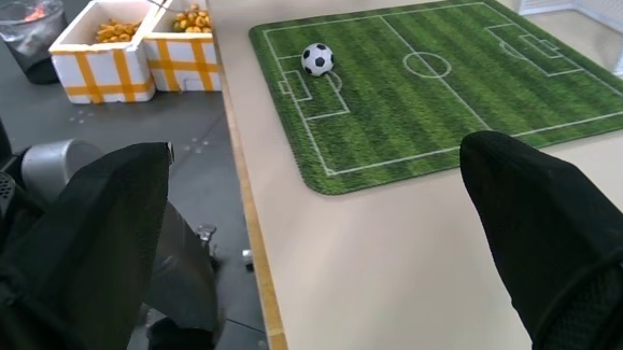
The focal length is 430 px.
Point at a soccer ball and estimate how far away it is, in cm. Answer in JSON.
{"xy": [319, 57], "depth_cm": 29.9}
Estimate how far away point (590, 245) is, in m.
0.061
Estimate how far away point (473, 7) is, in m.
0.390
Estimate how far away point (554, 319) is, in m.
0.068
